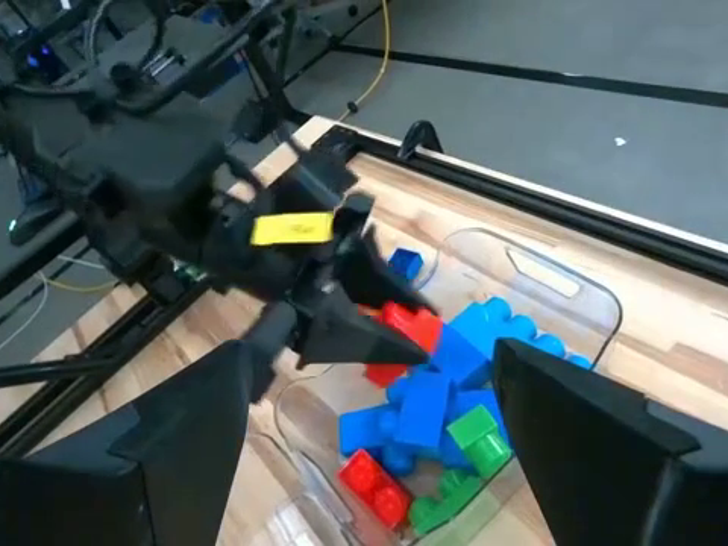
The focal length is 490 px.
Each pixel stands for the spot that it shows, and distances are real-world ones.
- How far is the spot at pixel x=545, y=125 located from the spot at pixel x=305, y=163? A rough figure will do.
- roughly 2.0 m
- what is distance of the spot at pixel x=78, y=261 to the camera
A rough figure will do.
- I'd estimate 2.6 m.
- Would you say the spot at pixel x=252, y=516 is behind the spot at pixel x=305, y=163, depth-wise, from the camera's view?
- Yep
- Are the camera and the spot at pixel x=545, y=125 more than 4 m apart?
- Nope
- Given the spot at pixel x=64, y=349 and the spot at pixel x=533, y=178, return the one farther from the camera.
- It's the spot at pixel x=533, y=178.
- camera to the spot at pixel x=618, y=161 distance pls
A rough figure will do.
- The depth is 1.8 m.
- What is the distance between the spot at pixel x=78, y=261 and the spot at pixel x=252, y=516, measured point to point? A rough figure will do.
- It's about 2.6 m.
